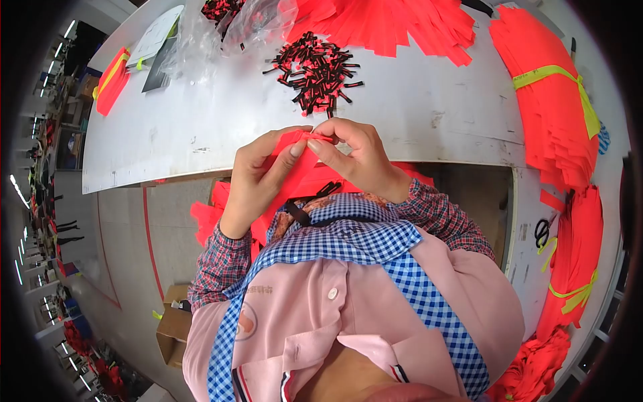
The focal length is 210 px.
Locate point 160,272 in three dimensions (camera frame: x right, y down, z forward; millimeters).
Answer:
(-1455, 617, 1355)

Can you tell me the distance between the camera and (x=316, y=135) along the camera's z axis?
21.9cm

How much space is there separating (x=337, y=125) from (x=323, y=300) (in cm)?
17.9

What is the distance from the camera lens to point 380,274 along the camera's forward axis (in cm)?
19.6

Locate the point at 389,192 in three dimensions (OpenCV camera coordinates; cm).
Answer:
(8.8, -1.4, 26.1)

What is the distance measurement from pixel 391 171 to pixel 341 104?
291 millimetres

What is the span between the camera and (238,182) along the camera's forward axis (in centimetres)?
22.2

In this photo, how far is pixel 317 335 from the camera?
130mm

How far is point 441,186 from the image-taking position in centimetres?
96.5

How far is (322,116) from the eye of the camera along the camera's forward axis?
0.46m

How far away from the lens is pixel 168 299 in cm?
114.9

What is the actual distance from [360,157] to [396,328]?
0.582ft

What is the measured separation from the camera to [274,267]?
207 mm

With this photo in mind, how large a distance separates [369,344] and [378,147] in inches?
7.82

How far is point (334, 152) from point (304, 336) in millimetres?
182

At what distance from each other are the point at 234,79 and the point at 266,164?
1.437 feet

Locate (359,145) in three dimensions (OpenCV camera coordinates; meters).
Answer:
(0.041, -0.063, 0.216)

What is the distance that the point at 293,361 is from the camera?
12.1 cm
